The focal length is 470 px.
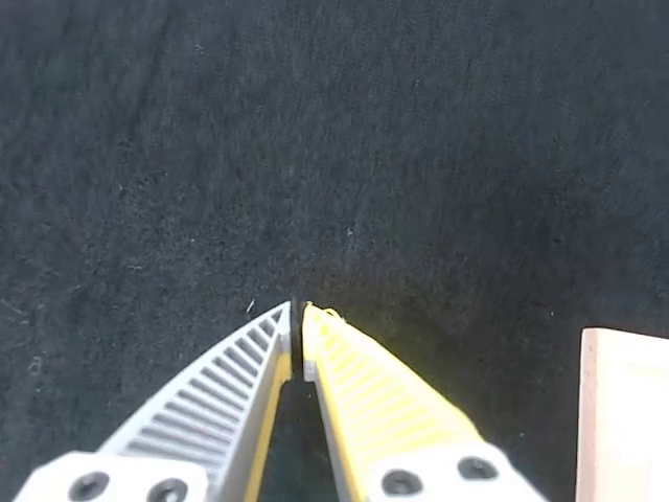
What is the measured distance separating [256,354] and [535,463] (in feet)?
0.343

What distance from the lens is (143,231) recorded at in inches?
6.14

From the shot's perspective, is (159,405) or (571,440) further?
(571,440)

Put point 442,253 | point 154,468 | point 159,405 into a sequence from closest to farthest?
point 154,468 → point 159,405 → point 442,253

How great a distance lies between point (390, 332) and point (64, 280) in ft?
0.345

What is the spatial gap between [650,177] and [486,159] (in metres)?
0.067

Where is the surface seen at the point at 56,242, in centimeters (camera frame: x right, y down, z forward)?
(-8.5, -0.1, 15.2)

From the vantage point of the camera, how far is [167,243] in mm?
156

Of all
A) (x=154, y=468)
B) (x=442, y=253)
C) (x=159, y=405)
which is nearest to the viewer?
(x=154, y=468)

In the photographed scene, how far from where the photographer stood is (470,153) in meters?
0.177

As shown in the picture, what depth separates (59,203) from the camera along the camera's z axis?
155mm

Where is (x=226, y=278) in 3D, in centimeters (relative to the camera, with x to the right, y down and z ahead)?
(-3.2, 1.1, 15.6)

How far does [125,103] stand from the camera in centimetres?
16.5

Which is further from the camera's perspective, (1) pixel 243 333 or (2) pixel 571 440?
(2) pixel 571 440

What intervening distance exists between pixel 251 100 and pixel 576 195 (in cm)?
12.5

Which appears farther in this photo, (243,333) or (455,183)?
(455,183)

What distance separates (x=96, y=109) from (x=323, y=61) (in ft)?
0.270

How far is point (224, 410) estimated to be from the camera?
0.093 meters

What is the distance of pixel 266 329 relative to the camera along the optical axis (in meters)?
0.126

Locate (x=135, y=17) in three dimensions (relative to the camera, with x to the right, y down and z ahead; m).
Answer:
(-0.068, -0.082, 0.172)

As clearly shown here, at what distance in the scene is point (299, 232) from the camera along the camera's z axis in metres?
0.162

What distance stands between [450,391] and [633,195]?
4.15 inches

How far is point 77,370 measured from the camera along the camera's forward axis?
14.4 centimetres
